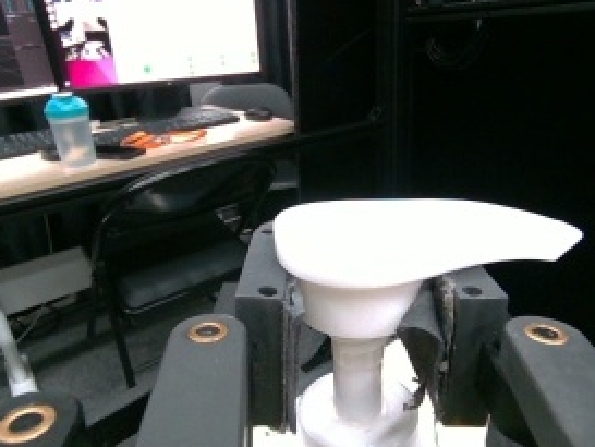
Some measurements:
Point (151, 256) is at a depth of 49.9 inches.
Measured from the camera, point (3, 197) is 36.7 inches away.
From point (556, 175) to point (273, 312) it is 45.4 inches.
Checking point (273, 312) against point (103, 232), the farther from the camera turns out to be point (103, 232).
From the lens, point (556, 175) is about 41.9 inches away.
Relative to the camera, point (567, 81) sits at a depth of 39.0 inches.
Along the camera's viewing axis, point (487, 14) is 40.8 inches out.
